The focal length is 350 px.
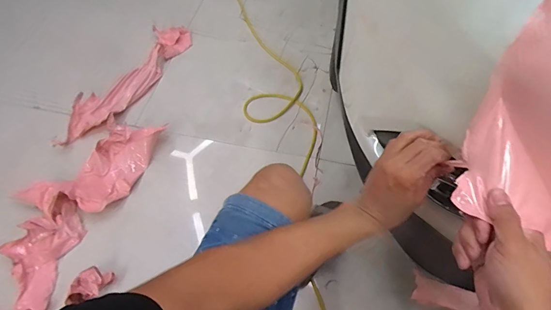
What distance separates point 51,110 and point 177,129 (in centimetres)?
54.4

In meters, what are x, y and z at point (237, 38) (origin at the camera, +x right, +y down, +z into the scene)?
(-0.154, -0.477, 1.436)

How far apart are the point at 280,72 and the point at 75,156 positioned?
0.753 m

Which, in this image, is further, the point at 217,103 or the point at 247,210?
the point at 217,103

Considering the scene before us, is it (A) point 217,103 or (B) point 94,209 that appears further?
(A) point 217,103

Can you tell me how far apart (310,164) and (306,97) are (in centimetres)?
28.6

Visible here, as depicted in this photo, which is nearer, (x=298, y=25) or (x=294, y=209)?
(x=294, y=209)

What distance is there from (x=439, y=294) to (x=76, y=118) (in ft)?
3.859

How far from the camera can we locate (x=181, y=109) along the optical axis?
124.1 cm

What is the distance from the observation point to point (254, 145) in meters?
1.135

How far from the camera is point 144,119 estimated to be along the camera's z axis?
1231 millimetres

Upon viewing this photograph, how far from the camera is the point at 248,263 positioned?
1.178 feet

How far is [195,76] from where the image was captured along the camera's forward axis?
1.330 metres

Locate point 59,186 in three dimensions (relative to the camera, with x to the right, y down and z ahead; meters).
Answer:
(-0.627, 0.092, 1.016)

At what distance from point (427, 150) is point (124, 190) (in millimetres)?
913

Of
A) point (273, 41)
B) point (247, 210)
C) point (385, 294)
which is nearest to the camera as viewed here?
point (247, 210)

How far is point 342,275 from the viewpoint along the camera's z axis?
2.988 ft

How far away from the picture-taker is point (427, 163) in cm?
37.7

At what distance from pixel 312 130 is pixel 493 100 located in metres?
0.821

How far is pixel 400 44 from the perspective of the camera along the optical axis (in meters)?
0.572

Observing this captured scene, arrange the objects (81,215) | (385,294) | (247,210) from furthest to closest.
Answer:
(81,215)
(385,294)
(247,210)

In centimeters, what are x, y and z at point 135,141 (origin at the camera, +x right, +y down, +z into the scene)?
(-44.2, -4.2, 110.8)

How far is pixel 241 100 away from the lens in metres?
1.236
